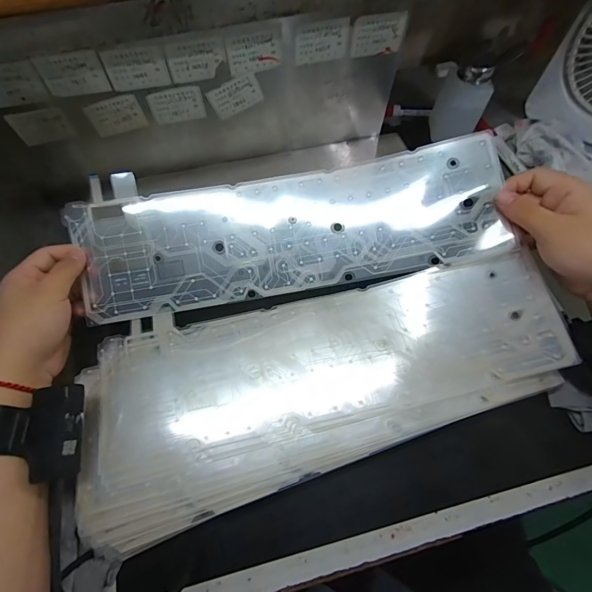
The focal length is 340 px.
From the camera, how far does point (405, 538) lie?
0.288 meters

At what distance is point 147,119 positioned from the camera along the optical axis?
1.323 feet

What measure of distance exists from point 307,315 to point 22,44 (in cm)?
30.0

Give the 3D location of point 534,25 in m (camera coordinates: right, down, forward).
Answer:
(0.407, -0.463, 0.609)

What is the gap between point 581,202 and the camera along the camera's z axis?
30.2 centimetres

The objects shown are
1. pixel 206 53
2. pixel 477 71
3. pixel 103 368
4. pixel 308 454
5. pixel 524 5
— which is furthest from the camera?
pixel 524 5

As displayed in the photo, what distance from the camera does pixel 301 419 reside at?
30.5 cm

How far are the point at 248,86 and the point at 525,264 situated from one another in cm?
35.4

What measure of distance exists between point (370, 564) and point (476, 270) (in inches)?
11.02

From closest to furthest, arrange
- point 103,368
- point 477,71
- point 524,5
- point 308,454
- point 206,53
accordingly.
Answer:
point 308,454, point 103,368, point 206,53, point 477,71, point 524,5

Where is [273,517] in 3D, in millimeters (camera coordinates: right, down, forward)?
(-20, 191, 293)

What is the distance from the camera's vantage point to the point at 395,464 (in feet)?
1.038

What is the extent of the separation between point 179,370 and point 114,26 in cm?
27.1

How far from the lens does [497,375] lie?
32.3 cm

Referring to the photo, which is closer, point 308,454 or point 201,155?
point 308,454

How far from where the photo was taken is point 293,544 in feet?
0.934

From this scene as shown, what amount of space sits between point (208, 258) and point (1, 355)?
19.3 centimetres

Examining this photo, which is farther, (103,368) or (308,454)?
(103,368)

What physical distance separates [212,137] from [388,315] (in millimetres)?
318

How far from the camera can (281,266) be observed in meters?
0.361

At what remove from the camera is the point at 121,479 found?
28.2cm

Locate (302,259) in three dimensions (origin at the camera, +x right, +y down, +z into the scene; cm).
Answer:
(0.7, -3.8, 36.1)

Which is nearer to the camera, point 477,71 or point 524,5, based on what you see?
point 477,71
